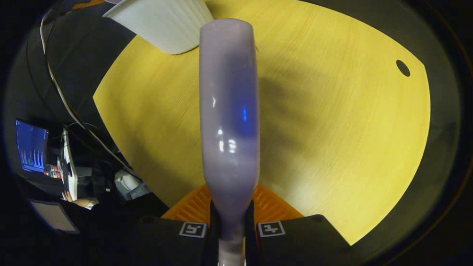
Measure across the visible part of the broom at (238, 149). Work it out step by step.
Actual size ≈ 3.5 cm
Edges: (202, 151), (259, 149)
Size in the image = √((259 - 202)² + (151 - 149)²) = 57 px
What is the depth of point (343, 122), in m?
0.17
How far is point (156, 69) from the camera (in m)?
0.28
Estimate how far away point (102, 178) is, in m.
0.58
